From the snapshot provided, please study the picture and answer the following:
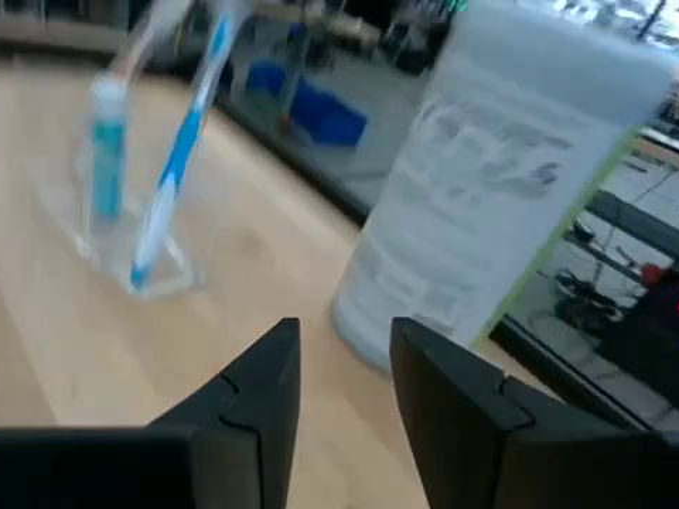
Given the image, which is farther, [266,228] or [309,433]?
[266,228]

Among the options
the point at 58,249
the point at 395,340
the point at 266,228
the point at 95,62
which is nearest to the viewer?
the point at 395,340

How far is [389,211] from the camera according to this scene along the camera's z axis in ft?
0.889

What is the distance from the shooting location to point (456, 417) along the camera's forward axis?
7.3 centimetres

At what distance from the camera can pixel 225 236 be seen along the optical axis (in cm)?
36.7

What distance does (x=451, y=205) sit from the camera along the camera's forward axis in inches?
9.46

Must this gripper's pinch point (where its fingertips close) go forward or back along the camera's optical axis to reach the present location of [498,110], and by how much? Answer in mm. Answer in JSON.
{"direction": "forward", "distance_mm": 106}

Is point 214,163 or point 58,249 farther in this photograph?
point 214,163

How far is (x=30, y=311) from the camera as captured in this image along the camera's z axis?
0.238 m

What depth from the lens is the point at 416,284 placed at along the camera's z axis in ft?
0.865

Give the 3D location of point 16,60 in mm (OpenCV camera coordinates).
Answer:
(-368, -222, 489)

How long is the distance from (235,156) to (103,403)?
34.1 cm

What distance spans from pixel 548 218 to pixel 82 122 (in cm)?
43.2

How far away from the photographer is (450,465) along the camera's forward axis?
76 millimetres

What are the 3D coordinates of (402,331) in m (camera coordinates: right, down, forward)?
(0.013, 0.016, 0.098)

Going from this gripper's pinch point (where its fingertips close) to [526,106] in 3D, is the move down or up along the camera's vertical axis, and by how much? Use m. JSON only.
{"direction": "up", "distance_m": 0.085}

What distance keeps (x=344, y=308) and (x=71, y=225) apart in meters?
0.202

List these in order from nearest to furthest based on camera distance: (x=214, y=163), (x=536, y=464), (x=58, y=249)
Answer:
(x=536, y=464) < (x=58, y=249) < (x=214, y=163)

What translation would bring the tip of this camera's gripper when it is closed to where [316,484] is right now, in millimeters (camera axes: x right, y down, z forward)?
(-13, 92, 111)

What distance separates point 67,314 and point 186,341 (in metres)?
0.068

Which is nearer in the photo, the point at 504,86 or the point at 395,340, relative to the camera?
the point at 395,340

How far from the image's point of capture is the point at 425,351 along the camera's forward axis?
0.086 meters

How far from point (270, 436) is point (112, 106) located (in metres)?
0.279

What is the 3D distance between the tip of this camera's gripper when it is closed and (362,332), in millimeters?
189

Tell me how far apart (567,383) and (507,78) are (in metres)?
0.238

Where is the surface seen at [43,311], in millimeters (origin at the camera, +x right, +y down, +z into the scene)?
(-166, 32, 242)

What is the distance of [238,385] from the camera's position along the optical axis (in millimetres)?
69
